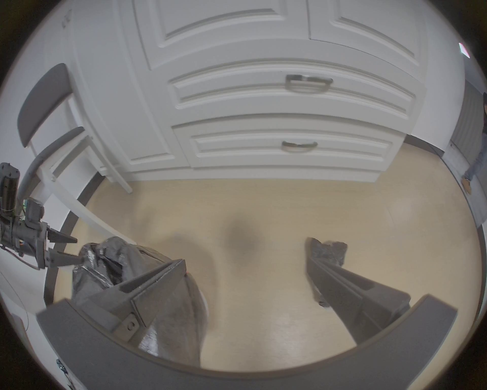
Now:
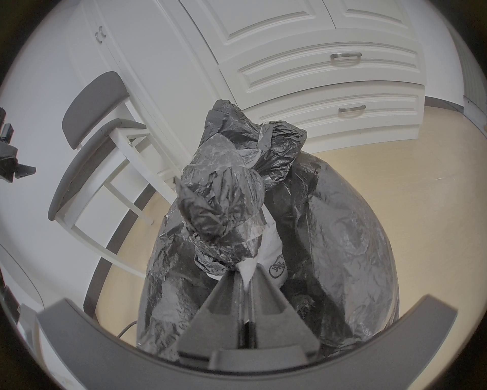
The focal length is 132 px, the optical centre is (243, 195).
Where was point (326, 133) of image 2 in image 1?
[264, 164]
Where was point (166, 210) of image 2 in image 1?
[106, 208]
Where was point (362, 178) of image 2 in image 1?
[285, 223]
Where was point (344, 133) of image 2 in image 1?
[286, 166]
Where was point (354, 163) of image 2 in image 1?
[285, 201]
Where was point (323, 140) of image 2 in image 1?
[260, 168]
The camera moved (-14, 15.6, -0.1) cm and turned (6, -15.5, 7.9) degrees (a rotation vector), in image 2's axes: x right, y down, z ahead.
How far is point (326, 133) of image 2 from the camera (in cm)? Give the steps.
Match in image 1: (264, 164)
Lens distortion: too large to triangulate
Depth by eye ≈ 42.9 cm
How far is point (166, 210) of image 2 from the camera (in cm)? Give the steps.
Match in image 1: (106, 208)
Lens distortion: too large to triangulate
Depth by eye ≈ 73.1 cm
